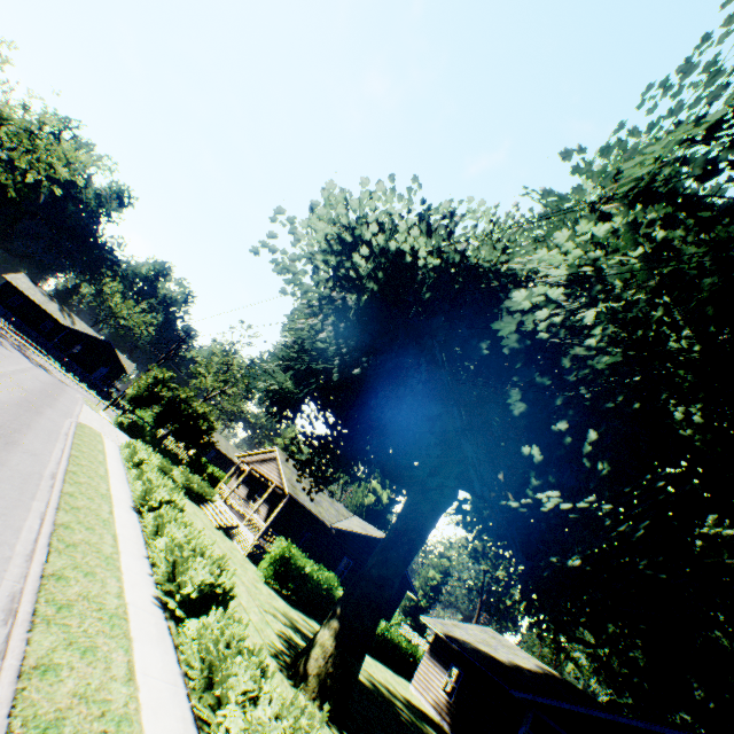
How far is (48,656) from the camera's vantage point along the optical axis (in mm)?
5414

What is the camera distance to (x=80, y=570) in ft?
26.5

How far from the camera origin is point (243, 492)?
1515 inches

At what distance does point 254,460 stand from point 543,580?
85.6 ft

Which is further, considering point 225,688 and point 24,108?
point 24,108

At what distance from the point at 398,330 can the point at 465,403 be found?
262 centimetres

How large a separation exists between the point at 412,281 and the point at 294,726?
928 centimetres

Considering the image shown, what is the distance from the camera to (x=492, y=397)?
10820 mm

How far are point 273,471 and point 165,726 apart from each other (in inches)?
890

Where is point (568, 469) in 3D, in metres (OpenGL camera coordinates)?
(5.41, -2.76, -9.86)

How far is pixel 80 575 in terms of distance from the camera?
312 inches

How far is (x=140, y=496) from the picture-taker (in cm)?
1575

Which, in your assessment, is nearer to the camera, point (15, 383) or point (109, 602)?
point (109, 602)

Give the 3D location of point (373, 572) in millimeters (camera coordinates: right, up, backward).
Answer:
(217, -7077, -12617)

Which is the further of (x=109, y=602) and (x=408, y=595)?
(x=408, y=595)

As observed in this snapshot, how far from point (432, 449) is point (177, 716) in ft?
24.9

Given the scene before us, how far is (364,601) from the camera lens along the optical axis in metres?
12.1

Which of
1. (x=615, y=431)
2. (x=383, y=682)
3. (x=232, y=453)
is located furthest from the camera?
(x=232, y=453)

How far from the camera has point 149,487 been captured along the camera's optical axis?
52.2 ft

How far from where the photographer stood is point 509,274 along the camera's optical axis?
38.6 feet

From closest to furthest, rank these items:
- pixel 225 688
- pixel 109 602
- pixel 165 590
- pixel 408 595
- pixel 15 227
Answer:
pixel 225 688, pixel 109 602, pixel 165 590, pixel 408 595, pixel 15 227

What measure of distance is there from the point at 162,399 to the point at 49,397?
13.5 metres

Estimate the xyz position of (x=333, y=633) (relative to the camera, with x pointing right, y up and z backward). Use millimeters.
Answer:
(-1080, -8514, -11719)
